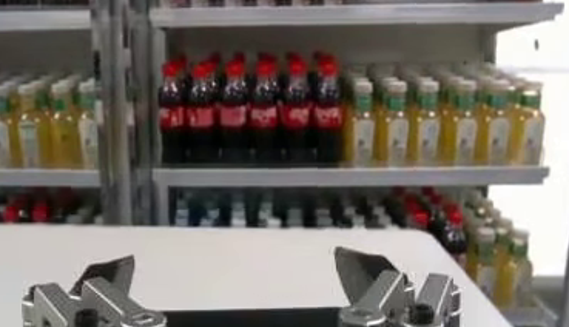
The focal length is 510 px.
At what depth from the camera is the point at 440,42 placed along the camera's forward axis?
4.842 ft

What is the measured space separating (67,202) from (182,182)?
0.379m

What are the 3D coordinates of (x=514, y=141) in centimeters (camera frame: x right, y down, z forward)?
(50.1, -5.0, 118.8)

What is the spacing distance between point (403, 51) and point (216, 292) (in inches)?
45.36

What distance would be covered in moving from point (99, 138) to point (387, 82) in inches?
25.26

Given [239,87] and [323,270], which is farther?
[239,87]

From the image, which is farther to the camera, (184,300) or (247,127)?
(247,127)

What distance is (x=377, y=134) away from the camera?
3.889 ft

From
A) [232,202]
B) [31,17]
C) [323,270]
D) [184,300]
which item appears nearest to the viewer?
[184,300]

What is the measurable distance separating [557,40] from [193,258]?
54.81 inches

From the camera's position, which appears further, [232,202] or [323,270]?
[232,202]

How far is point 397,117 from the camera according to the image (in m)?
1.163

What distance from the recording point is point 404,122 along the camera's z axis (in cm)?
116.9

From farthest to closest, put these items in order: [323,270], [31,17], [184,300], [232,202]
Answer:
[232,202] > [31,17] > [323,270] > [184,300]

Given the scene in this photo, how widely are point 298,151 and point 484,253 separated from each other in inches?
18.70

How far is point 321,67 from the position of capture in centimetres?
117.8

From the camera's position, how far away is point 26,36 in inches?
54.26

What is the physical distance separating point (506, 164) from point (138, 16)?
877 millimetres

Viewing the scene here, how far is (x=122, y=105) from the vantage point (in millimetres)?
1030

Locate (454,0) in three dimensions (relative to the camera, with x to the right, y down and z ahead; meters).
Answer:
(0.363, -0.353, 1.148)

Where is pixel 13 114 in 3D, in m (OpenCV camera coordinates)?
(-0.640, -0.115, 1.136)

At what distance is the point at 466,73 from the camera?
51.21 inches

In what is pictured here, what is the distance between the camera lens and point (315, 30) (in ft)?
4.689
